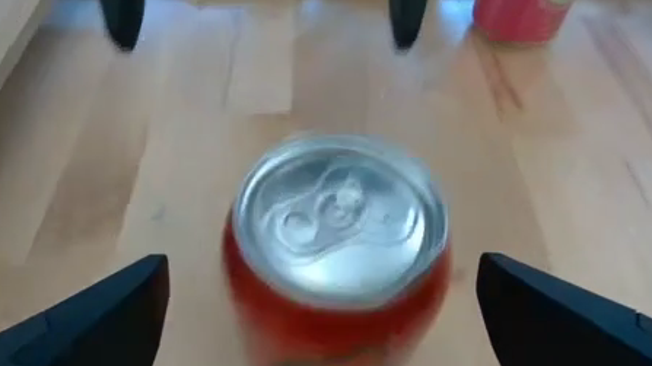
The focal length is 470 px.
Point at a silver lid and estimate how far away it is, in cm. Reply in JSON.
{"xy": [340, 217], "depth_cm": 12.5}
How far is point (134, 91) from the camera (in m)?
0.34
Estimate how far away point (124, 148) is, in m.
0.30
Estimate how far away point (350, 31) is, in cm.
37.9
